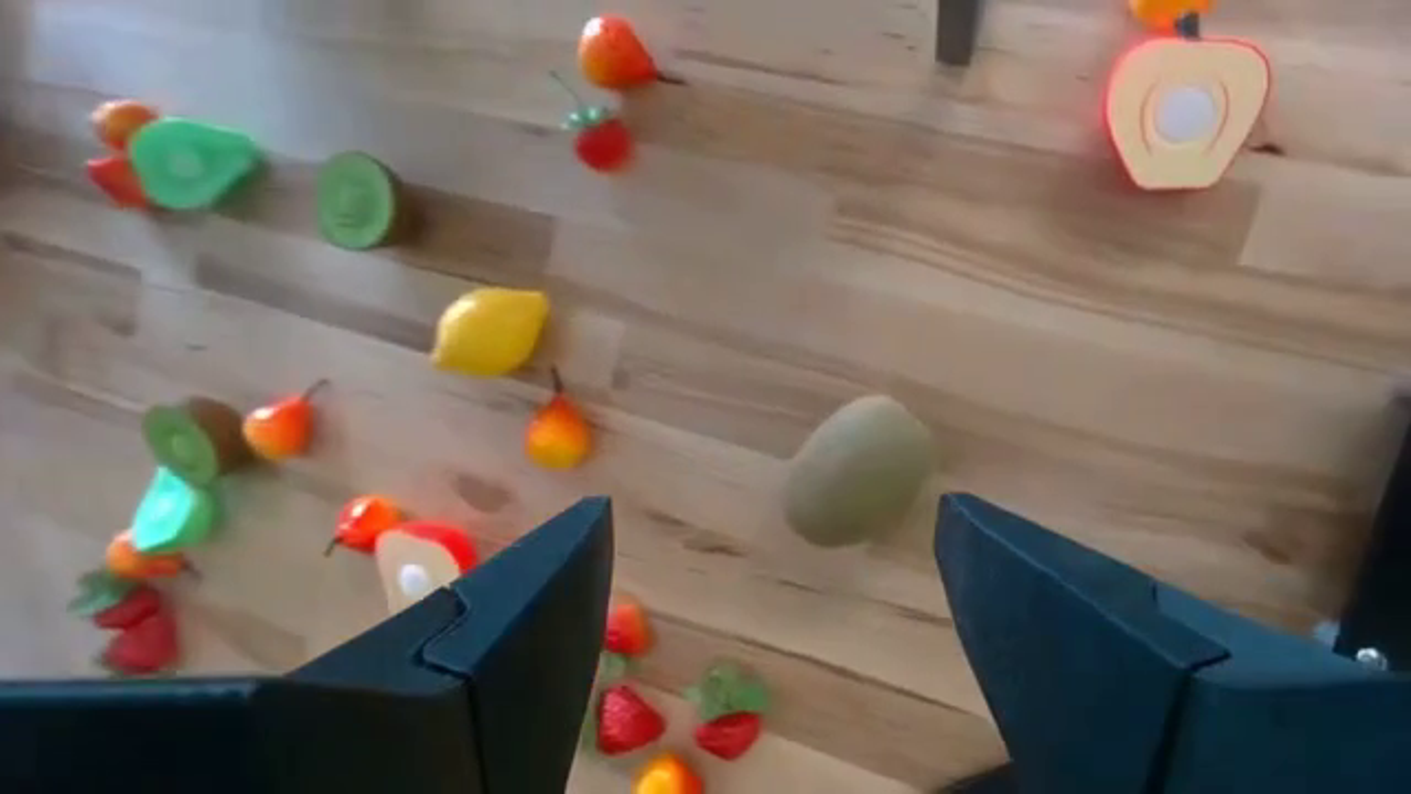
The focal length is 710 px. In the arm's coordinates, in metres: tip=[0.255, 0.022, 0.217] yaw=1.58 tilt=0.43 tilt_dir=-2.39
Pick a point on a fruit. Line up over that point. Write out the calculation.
Fruit: pixel (492, 320)
Spot straight below the gripper: (888, 422)
Gap right in the image ≈ -0.186 m
Gap up in the image ≈ 0.044 m
Image right, in the arm's axes = (cos(yaw), sin(yaw)) = (cos(1.58), sin(1.58)) = (-0.009, 1.000)
Image up, in the arm's axes = (-sin(yaw), cos(yaw)) = (-1.000, -0.009)
Move = gap right × image right + gap up × image up = -0.186 × (-0.009, 1.000) + 0.044 × (-1.000, -0.009) = (-0.042, -0.186) m
Goal = tip + move = (0.255, 0.022) + (-0.042, -0.186) = (0.213, -0.164) m
Distance to move = √((-0.042)² + (-0.186)²) = 0.191 m
Lined up before the move (within 0.02 m)? 0.191 ≥ 0.02, so no
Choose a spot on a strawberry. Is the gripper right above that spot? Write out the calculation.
Strawberry: pixel (629, 720)
Spot straight below the gripper: (888, 422)
Gap right in the image ≈ -0.119 m
Gap up in the image ≈ -0.148 m
Image right, in the arm's axes = (cos(yaw), sin(yaw)) = (cos(1.58), sin(1.58)) = (-0.009, 1.000)
Image up, in the arm's axes = (-sin(yaw), cos(yaw)) = (-1.000, -0.009)
Move = gap right × image right + gap up × image up = -0.119 × (-0.009, 1.000) + (-0.148) × (-1.000, -0.009) = (0.149, -0.118) m
Goal = tip + move = (0.255, 0.022) + (0.149, -0.118) = (0.404, -0.096) m
Distance to move = √(0.149² + (-0.118)²) = 0.190 m
Lined up (within 0.02 m)? 0.190 ≥ 0.02, so no
